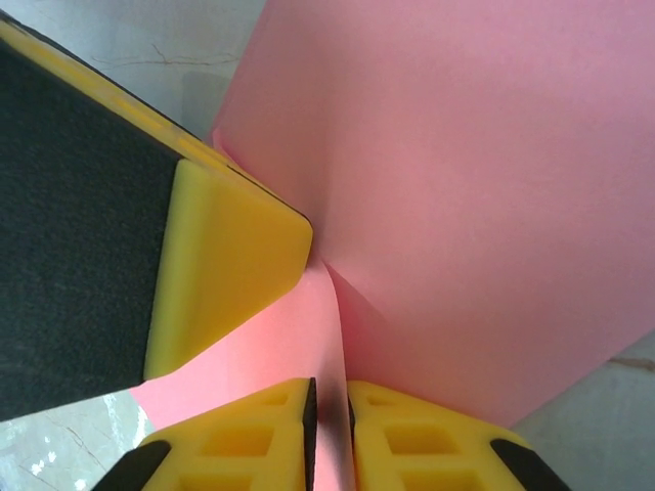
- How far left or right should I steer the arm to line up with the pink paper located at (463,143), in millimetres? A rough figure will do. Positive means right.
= 23
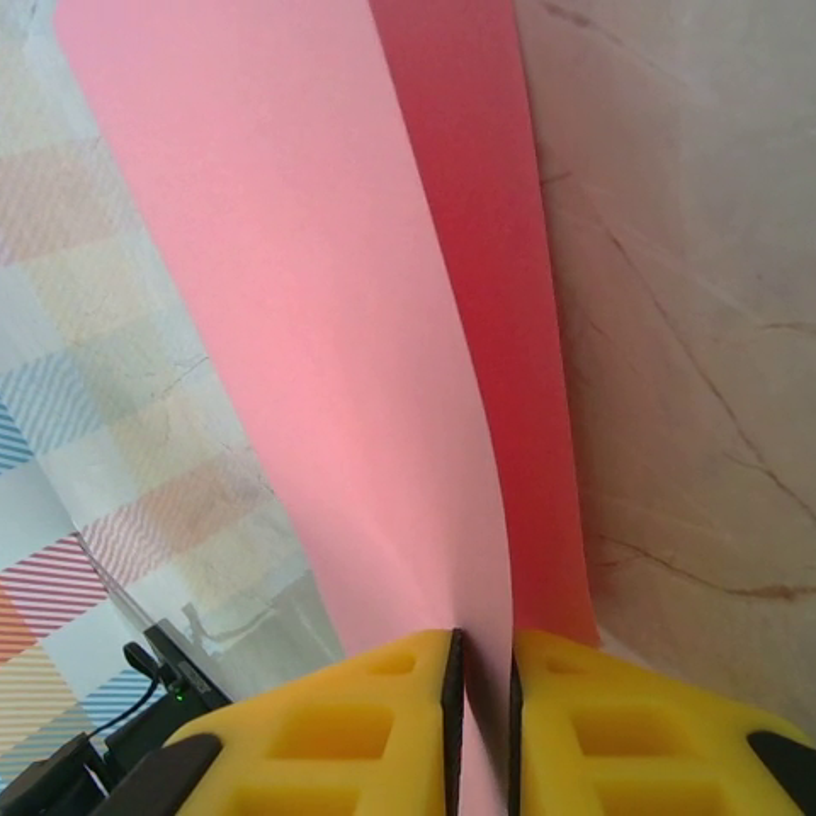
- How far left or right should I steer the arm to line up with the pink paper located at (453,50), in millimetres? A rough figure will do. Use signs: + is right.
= -3
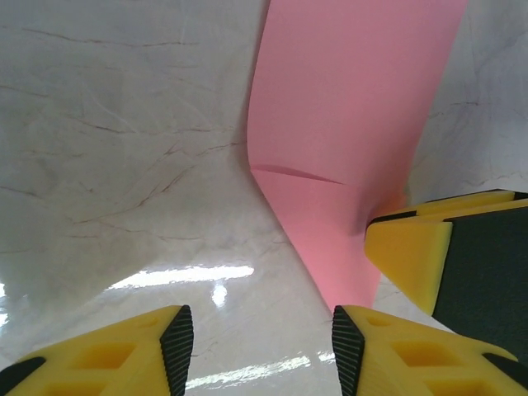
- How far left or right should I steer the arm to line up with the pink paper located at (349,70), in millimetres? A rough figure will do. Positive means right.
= 36
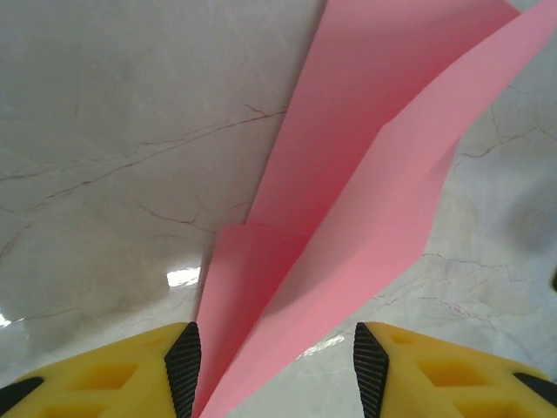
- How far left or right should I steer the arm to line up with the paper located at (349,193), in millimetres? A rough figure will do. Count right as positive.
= 28
